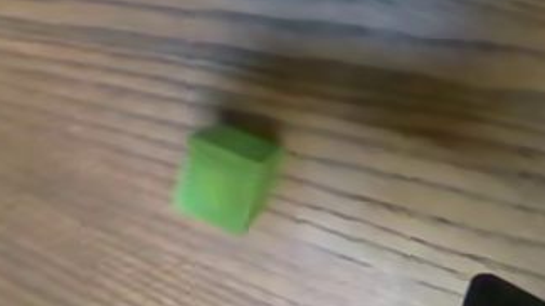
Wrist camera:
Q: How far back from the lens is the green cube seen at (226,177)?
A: About 17.4 cm.
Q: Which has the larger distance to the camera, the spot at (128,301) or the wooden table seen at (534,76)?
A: The spot at (128,301).
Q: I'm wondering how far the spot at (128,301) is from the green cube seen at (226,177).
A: About 8.9 cm.
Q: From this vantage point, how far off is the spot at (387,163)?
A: About 18.5 cm.
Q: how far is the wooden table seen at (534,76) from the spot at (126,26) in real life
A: About 13.4 cm.
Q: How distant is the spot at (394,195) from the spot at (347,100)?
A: About 3.5 cm.
